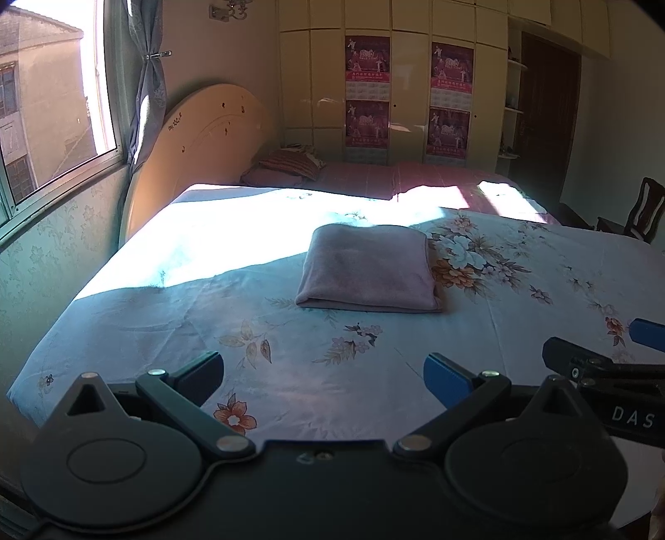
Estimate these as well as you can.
Operator: Is the separation between the spot at pixel 520,170 and the camera under 19 feet?
Robot: yes
Operator: camera to the spot at pixel 301,82 distance pls
Robot: 7.7 feet
Operator: Tell me: the spot at pixel 161,461 or the spot at pixel 488,158, which is nearer the camera?
Robot: the spot at pixel 161,461
Operator: How far apart, point to point, are the spot at pixel 143,296 and the spot at pixel 510,54?
Robot: 11.5 feet
Operator: is the camera less than 4.5 feet away from the spot at pixel 510,54
Robot: no
Operator: Range to the spot at pixel 336,92?
Robot: 7.8 feet
